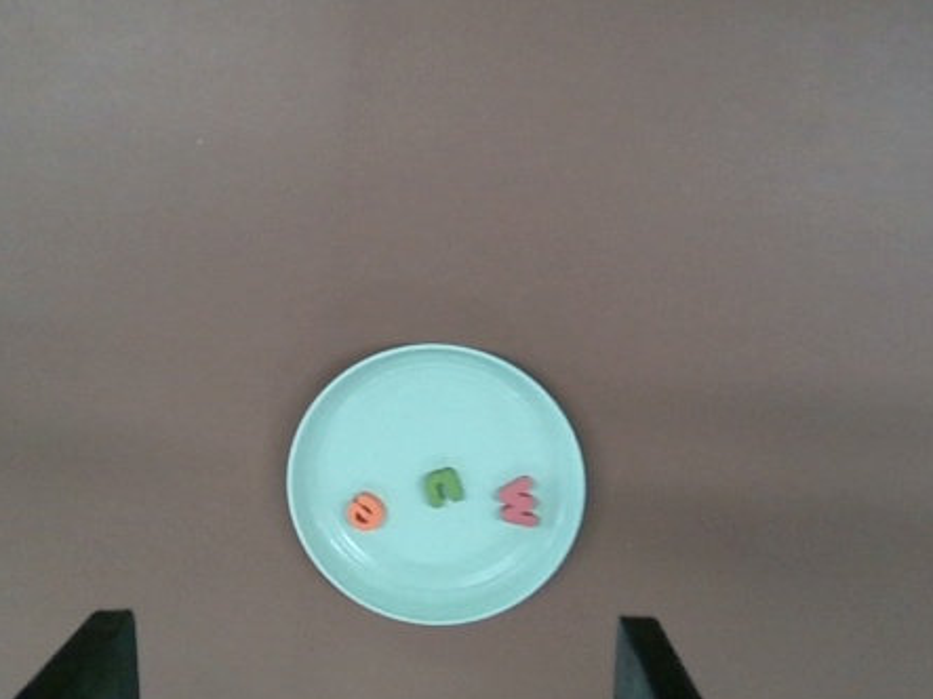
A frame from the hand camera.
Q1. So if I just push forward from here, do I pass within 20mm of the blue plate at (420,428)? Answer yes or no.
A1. no

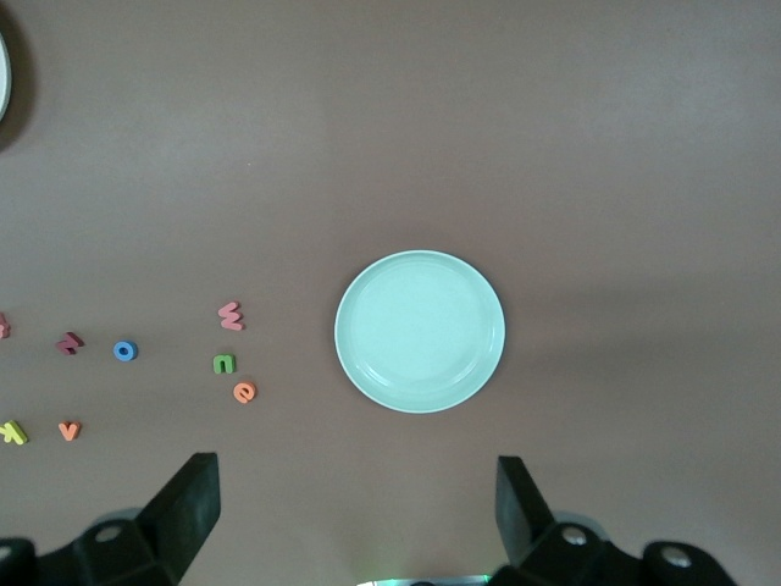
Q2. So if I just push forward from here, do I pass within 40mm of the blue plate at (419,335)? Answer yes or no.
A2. no

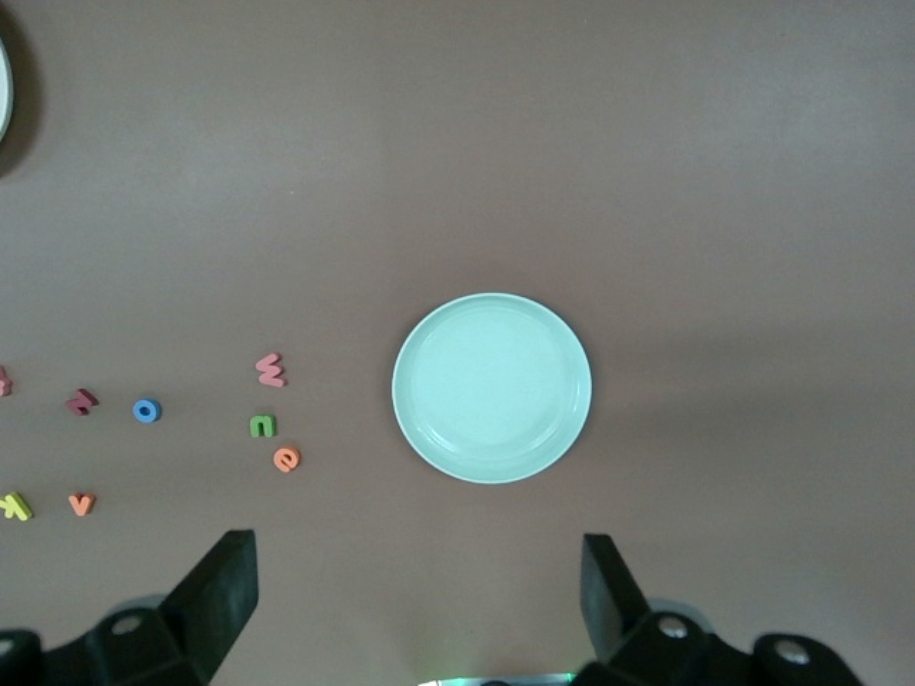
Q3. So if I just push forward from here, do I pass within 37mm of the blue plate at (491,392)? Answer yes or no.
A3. no

